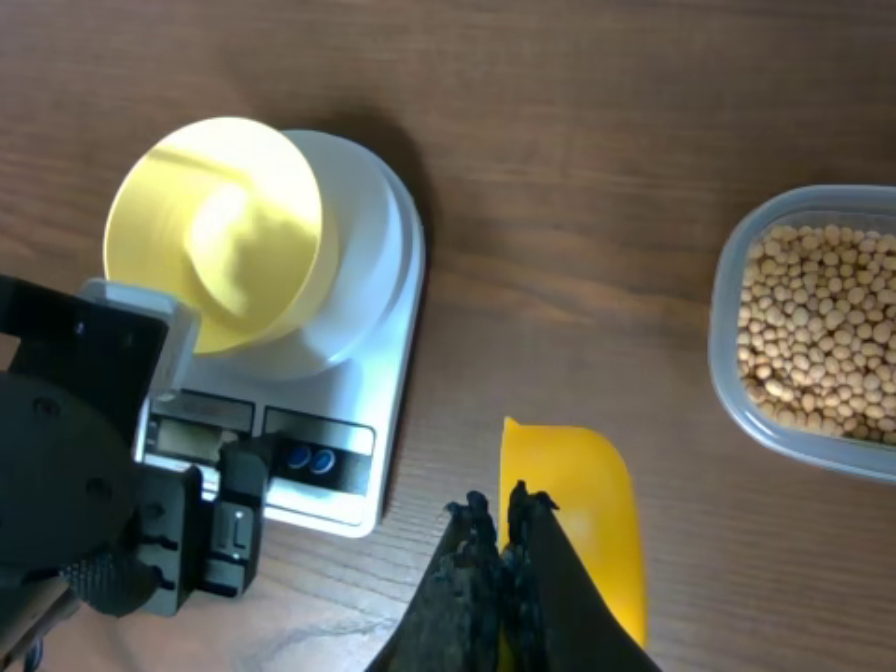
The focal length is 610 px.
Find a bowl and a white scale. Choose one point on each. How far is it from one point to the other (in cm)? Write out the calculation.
Bowl: pixel (219, 236), depth ≈ 34.0 cm
White scale: pixel (310, 385), depth ≈ 33.6 cm
Difference across the image ≈ 9.9 cm
Depth difference = 34.0 − 33.6 = 0.4 cm
Total distance = √(difference across the image² + depth difference²) = √(9.9² + 0.4²) = 9.9 cm
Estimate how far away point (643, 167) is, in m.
0.35
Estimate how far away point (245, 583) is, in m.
0.27
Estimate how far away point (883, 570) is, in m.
0.30
